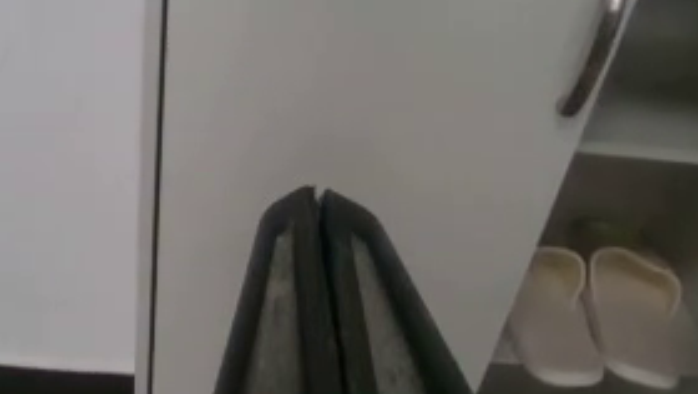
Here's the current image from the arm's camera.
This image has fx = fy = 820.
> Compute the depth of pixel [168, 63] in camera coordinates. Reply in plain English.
I'd estimate 0.416m.
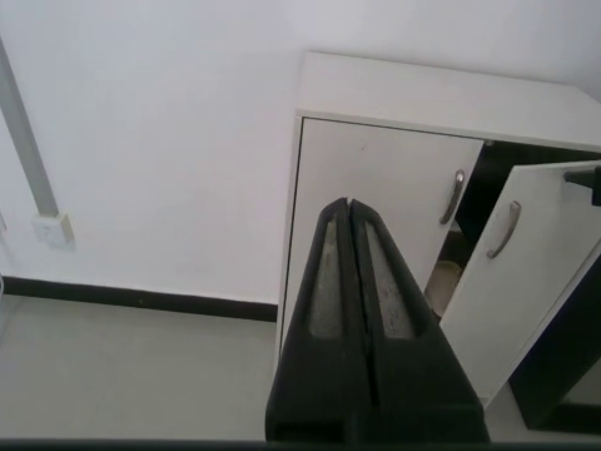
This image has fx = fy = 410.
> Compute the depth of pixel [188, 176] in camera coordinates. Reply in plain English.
I'd estimate 0.912m.
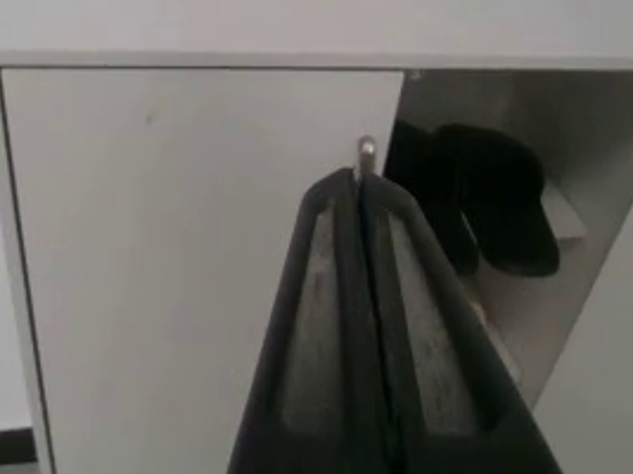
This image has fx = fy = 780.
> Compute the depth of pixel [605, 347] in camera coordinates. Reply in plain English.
I'd estimate 0.697m.
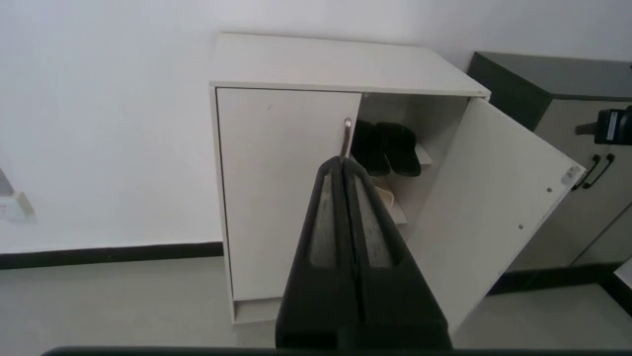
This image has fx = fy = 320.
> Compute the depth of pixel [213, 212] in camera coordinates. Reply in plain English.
I'd estimate 1.014m.
